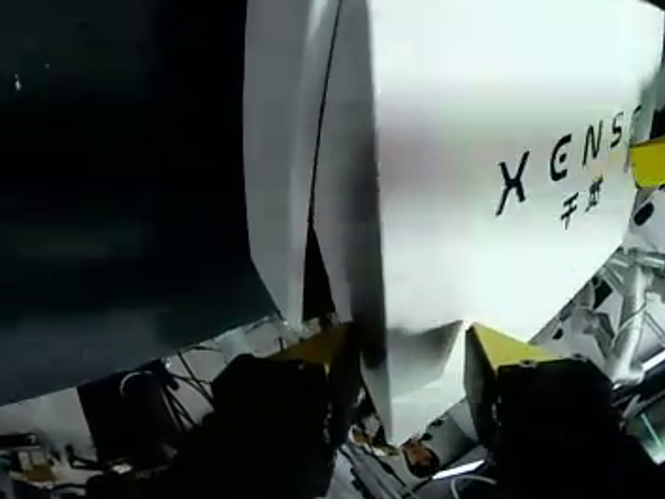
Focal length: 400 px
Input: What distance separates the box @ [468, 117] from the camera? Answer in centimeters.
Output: ~7.3 cm
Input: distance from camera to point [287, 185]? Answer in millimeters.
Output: ~99 mm
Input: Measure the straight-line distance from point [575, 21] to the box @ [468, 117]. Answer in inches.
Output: ~2.1 in
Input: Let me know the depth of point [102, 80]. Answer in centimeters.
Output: ~8.8 cm
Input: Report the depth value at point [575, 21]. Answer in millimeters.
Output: ~81 mm
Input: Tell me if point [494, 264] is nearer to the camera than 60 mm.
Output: No
